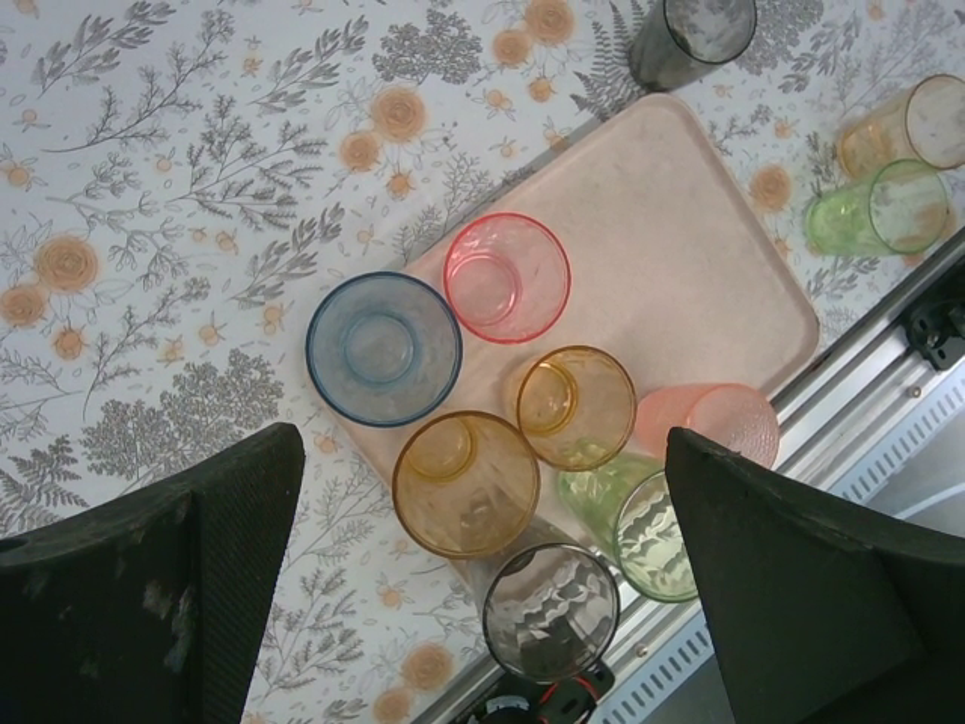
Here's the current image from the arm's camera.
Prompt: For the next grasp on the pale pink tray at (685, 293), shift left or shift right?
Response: right

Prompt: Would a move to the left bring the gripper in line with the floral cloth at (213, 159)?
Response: Yes.

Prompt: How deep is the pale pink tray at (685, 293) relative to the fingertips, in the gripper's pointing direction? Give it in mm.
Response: 288

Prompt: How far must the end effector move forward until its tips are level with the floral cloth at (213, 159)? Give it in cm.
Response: 31

